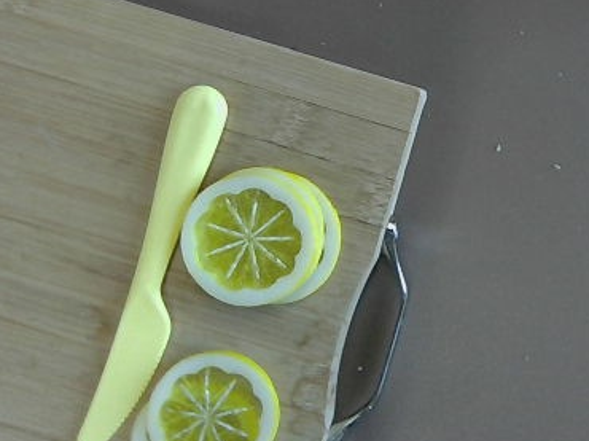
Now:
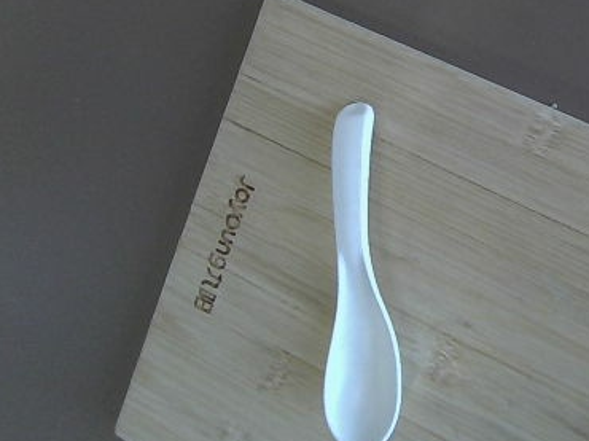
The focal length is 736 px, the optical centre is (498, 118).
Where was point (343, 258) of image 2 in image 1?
out of view
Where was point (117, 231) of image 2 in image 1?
out of view
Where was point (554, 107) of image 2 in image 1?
out of view
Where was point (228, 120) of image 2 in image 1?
out of view
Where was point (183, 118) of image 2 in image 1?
out of view
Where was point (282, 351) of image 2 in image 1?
out of view
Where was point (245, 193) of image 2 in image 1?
out of view
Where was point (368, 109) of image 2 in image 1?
out of view
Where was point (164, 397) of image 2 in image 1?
out of view
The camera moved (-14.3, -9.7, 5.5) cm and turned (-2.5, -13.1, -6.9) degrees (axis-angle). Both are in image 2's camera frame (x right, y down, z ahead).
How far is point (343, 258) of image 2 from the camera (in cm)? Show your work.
Same point in image 1: out of view, so can't triangulate
Depth by eye ≈ 31.7 cm
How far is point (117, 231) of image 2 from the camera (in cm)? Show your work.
Same point in image 1: out of view, so can't triangulate
Depth by eye ≈ 38.2 cm
